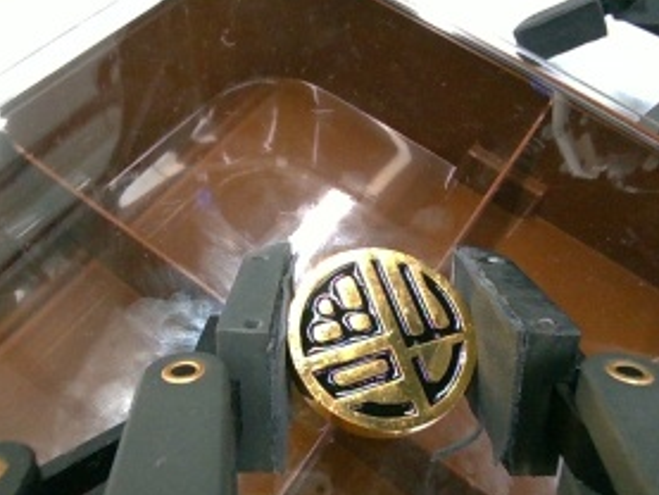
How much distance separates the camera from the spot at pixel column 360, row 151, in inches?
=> About 9.1 in
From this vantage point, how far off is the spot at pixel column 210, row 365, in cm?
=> About 7.1 cm
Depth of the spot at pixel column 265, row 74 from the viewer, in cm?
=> About 24.3 cm
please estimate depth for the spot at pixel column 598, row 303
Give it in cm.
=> About 20.1 cm
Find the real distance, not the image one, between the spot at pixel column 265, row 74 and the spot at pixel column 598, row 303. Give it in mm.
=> About 175 mm
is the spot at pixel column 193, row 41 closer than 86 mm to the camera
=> No
